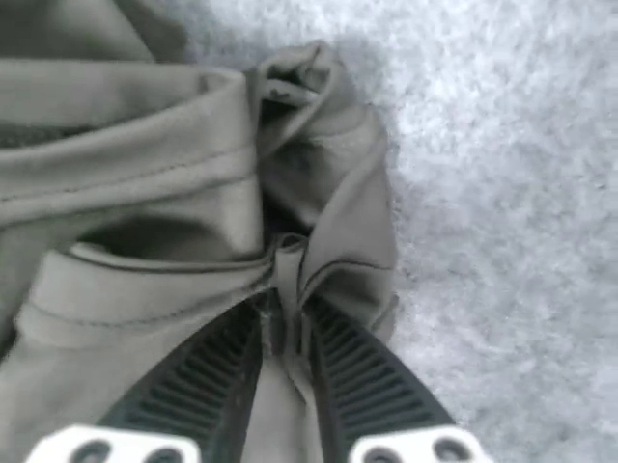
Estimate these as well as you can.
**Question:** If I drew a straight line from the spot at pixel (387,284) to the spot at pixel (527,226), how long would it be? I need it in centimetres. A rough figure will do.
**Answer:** around 5 cm

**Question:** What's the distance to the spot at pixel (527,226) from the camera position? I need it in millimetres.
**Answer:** around 142 mm

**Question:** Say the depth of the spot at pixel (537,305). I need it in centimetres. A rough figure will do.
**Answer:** around 15 cm

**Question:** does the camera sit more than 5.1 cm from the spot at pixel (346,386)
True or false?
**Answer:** true

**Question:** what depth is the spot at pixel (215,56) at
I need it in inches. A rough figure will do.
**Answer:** around 5 in

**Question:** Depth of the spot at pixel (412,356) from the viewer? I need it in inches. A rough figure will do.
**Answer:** around 6 in

